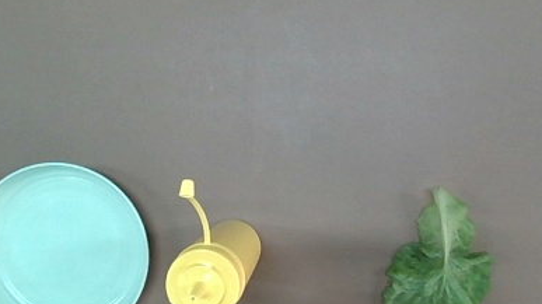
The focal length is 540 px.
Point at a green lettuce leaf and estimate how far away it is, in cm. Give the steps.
Pixel: (439, 286)
Opposite edges: (395, 254), (489, 277)
Span in the image = √((489 − 395)² + (277 − 254)²) = 97 px
Actual span ≈ 10.7 cm
Distance from the camera = focal length × actual span ÷ span in the image = 540 × 10.7 ÷ 97 = 59.6 cm
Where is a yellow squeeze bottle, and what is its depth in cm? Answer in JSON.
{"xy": [209, 276], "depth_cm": 43.3}
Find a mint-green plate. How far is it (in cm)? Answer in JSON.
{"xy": [56, 240], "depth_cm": 60.0}
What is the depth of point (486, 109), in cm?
59.1
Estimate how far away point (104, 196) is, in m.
0.59
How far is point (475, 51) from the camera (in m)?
0.59
